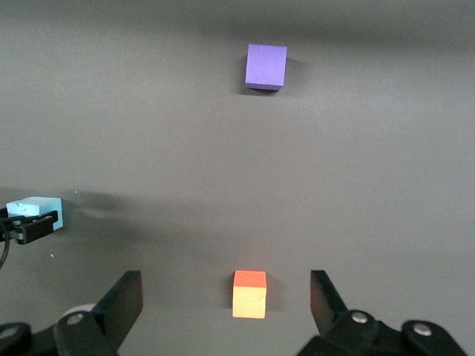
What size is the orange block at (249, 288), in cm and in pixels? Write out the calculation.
Physical span ≈ 8.4 cm
Edges: (249, 271), (249, 317)
Apparent span = 317 − 271 = 46 px
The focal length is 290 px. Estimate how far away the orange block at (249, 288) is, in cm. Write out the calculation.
Depth = focal length × physical span ÷ apparent span = 290 × 8.4 ÷ 46 = 53.0 cm
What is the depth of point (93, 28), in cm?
51.1
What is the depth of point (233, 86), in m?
0.518
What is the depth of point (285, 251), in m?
0.567
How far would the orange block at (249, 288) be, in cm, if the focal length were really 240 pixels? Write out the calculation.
Depth = focal length × physical span ÷ apparent span = 240 × 8.4 ÷ 46 = 43.8 cm
